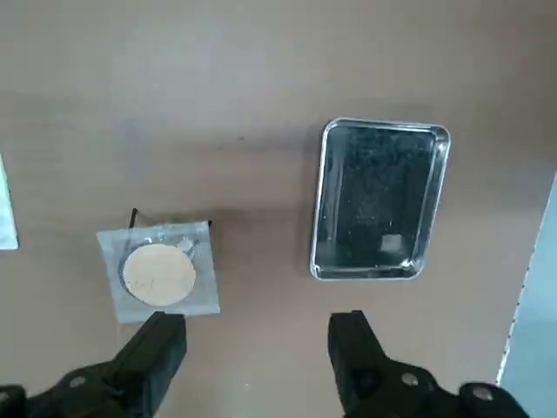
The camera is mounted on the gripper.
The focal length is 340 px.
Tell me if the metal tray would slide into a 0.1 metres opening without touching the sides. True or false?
False
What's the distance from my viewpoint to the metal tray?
0.536 metres
